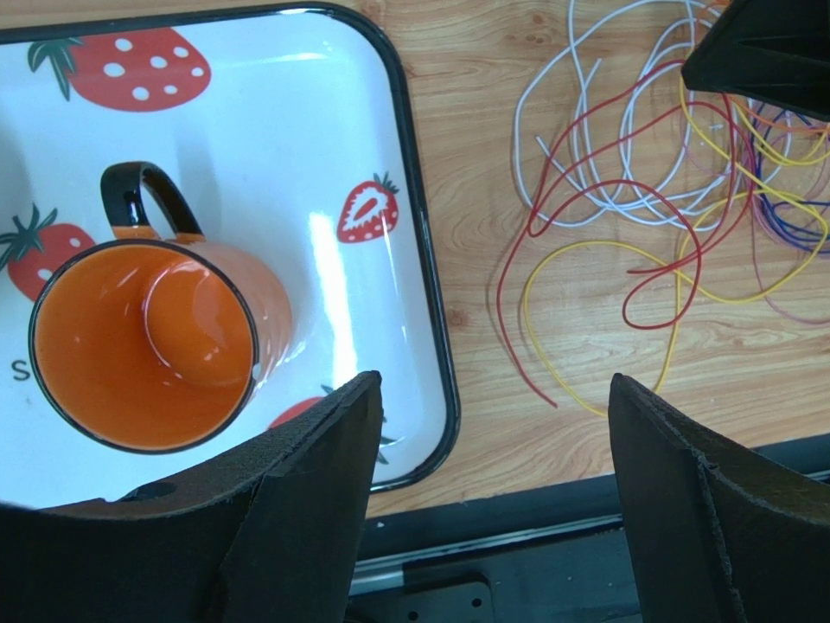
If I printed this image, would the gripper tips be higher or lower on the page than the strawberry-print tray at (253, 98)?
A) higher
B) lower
B)
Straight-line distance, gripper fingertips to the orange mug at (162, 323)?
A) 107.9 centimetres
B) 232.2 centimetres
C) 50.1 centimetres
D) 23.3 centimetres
D)
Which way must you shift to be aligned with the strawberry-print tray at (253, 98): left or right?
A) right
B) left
B)
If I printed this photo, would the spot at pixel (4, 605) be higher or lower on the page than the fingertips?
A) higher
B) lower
B)
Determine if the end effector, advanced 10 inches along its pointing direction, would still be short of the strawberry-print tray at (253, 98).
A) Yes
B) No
B)
